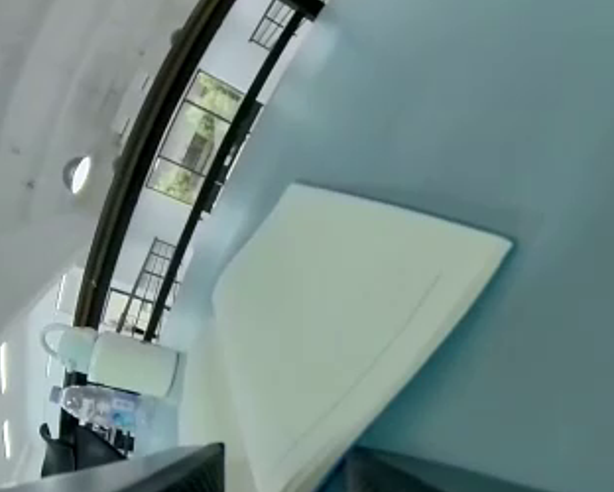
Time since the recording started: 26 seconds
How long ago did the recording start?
26 seconds

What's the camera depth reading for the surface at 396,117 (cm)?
The camera is 18.5 cm from the surface at 396,117.

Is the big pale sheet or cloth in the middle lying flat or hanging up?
It is lying flat on the surface.

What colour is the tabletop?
Pale blue

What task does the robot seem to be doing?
Handling or folding a pale sheet or cloth

